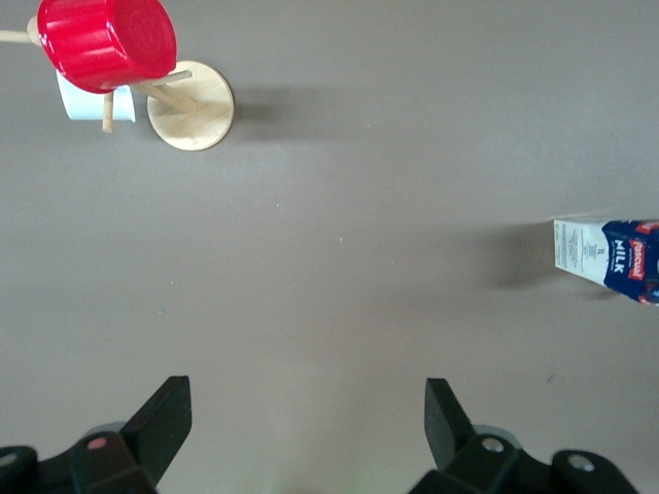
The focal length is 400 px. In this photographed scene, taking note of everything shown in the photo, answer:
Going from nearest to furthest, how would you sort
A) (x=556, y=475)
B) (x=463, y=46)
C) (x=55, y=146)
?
(x=556, y=475)
(x=463, y=46)
(x=55, y=146)

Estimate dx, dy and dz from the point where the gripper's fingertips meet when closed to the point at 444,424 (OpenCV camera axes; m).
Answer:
(0.044, -0.009, -0.043)

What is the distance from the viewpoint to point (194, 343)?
629mm

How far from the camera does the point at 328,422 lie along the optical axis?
0.640m

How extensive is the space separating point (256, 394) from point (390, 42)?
0.565m

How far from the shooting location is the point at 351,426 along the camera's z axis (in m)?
0.639

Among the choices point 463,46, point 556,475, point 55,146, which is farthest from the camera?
point 55,146

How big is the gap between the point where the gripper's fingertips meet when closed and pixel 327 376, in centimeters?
48.3

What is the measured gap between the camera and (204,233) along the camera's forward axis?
1.978 ft

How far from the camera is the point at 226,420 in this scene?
64.7 cm

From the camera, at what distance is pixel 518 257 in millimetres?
590

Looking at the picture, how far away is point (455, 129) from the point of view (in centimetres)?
56.6

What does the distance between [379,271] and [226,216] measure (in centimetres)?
24.4

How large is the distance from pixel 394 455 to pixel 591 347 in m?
0.350

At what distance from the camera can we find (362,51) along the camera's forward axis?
55.6cm

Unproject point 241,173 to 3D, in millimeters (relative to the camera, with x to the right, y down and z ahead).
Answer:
(-134, -115, 587)

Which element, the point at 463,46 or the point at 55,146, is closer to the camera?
the point at 463,46

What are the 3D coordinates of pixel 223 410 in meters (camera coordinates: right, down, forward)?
(-0.176, 0.258, 0.644)

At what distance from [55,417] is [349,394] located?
492 millimetres

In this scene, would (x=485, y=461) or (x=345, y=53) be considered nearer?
(x=485, y=461)

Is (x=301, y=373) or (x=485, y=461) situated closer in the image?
(x=485, y=461)

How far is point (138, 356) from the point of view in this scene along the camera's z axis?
637 mm

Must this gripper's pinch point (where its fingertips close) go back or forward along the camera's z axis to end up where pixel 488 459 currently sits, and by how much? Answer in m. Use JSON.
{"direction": "back", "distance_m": 0.066}

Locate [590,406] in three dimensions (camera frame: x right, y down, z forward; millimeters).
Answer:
(403, 242, 619)

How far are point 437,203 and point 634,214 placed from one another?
0.941 ft

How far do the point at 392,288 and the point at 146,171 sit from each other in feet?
1.340

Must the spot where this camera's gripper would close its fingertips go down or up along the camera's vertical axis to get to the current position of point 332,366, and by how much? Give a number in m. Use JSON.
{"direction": "down", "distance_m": 0.119}
